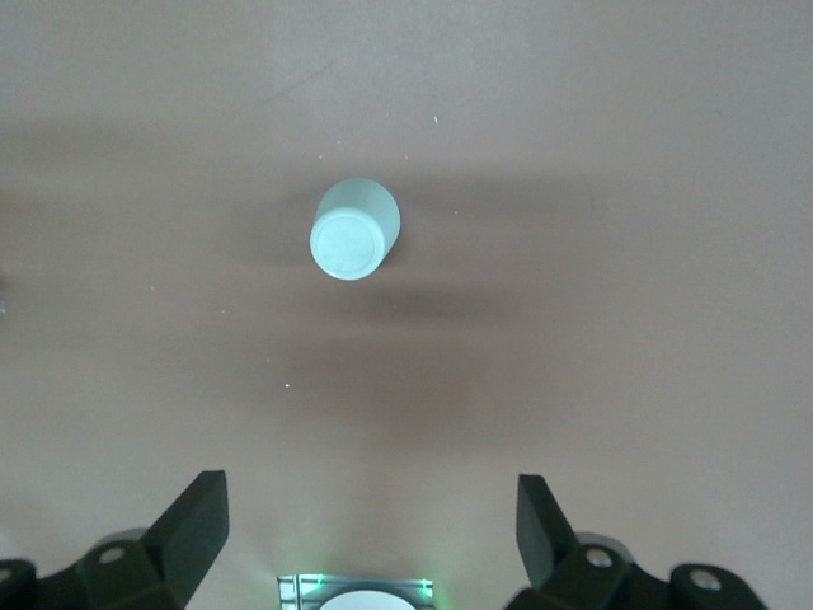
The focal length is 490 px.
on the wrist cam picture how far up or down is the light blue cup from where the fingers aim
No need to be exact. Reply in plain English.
Estimate: 10 centimeters up.
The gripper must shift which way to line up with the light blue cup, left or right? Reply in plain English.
Pretty sure it's left.
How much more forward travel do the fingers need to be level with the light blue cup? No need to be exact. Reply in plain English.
21 centimeters.
